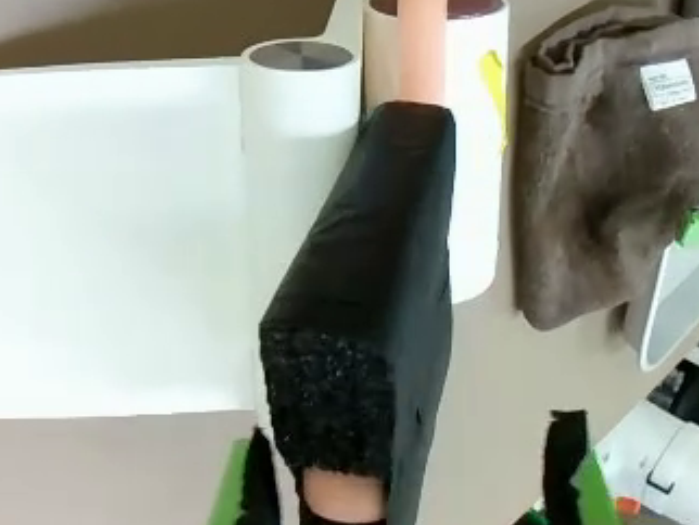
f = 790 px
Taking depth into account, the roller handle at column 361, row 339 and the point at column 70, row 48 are 132 millimeters apart.
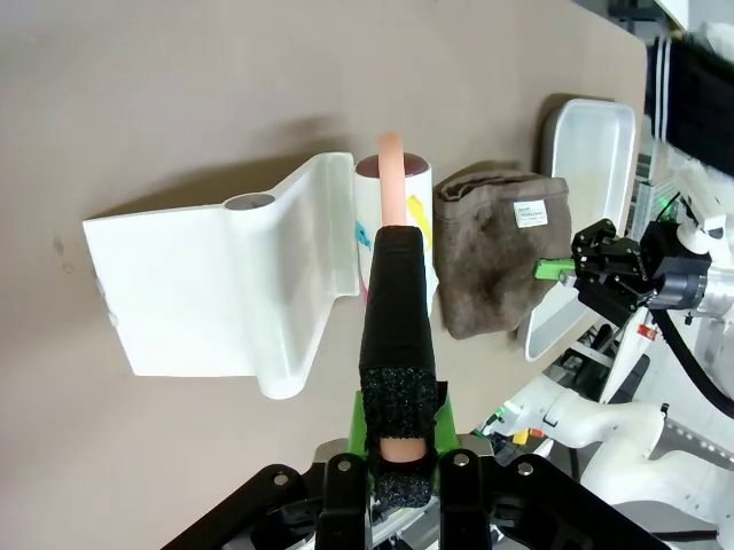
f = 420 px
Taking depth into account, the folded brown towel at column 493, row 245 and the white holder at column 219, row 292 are 271 millimeters apart.
